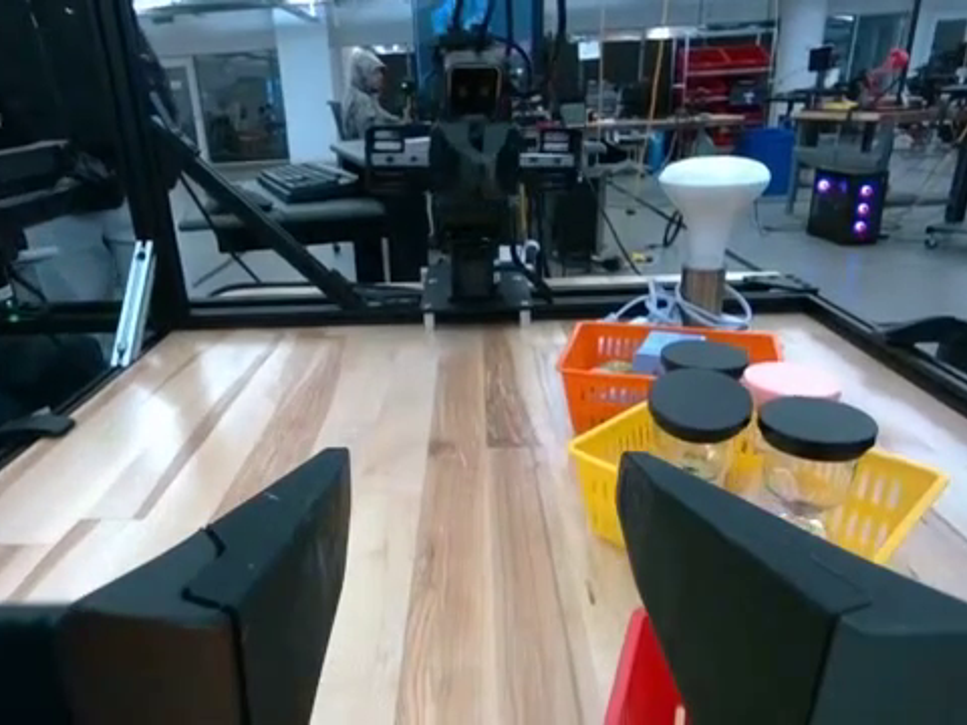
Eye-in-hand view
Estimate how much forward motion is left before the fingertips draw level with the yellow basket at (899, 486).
~19.1 centimeters
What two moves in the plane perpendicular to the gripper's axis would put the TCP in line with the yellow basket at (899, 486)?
right: 22.9 centimeters, then down: 11.6 centimeters
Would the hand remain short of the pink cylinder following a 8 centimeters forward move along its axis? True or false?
true
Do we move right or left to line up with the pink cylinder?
right
